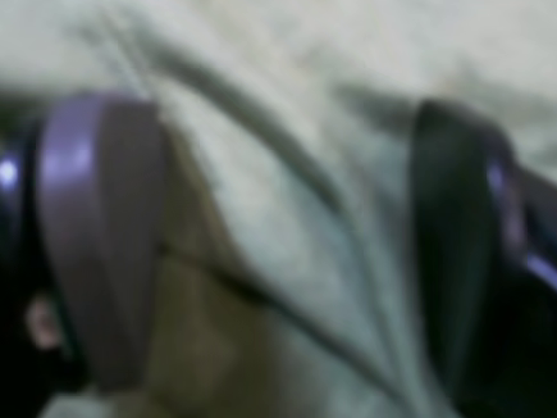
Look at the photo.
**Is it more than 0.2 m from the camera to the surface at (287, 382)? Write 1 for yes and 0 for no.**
0

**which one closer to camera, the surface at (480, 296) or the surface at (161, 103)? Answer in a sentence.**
Between the surface at (161, 103) and the surface at (480, 296), the nearer to the camera turns out to be the surface at (480, 296).

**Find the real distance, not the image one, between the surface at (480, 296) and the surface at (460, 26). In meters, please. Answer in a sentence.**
The straight-line distance between the surface at (480, 296) and the surface at (460, 26) is 0.045 m.

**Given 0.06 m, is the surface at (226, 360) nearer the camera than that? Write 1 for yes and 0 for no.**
0

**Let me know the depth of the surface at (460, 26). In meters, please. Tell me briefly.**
The depth at the surface at (460, 26) is 0.107 m.

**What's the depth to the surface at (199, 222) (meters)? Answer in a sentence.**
The distance between the lens and the surface at (199, 222) is 0.107 m.

